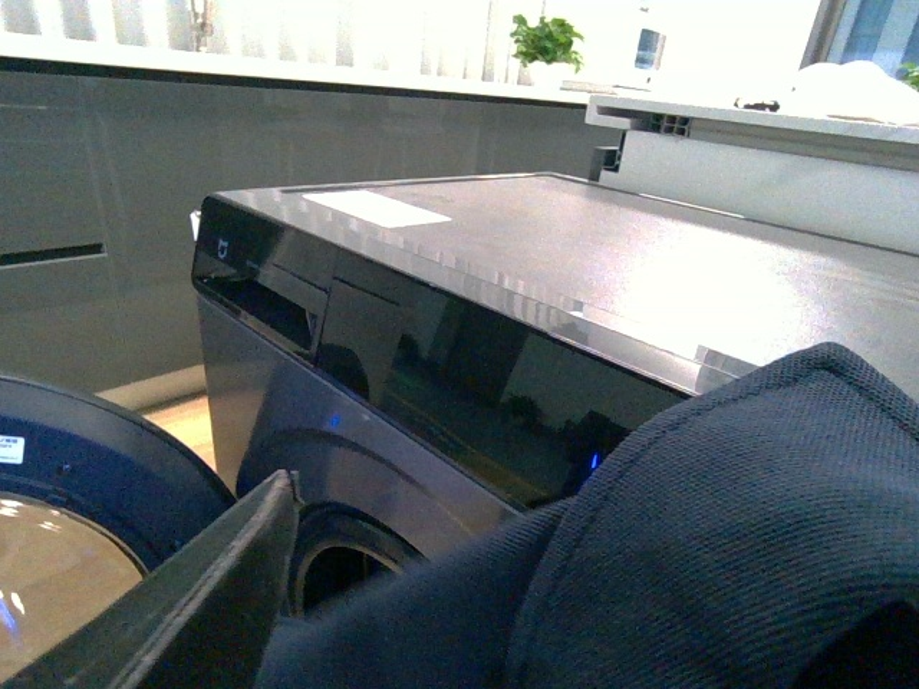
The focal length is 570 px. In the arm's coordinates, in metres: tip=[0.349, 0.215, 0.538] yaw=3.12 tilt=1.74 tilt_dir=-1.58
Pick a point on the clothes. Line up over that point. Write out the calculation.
Clothes: at (718, 530)
Where the gripper would land: (475, 662)
Error right in the image ≈ 0.024 m
Error up in the image ≈ -0.027 m, ignoring height (the point only appears above the landing spot because of the viewpoint)
Image right, in the arm's axes = (cos(yaw), sin(yaw)) = (cos(3.12), sin(3.12)) = (-1.000, 0.022)
Image up, in the arm's axes = (-sin(yaw), cos(yaw)) = (-0.022, -1.000)
Move = error right × image right + error up × image up = 0.024 × (-1.000, 0.022) + (-0.027) × (-0.022, -1.000) = (-0.023, 0.028) m
Goal = tip + move = (0.349, 0.215) + (-0.023, 0.028) = (0.326, 0.243) m
Distance to move = √((-0.023)² + 0.028²) = 0.036 m
Lined up before the move (within 0.02 m)? 0.036 ≥ 0.02, so no
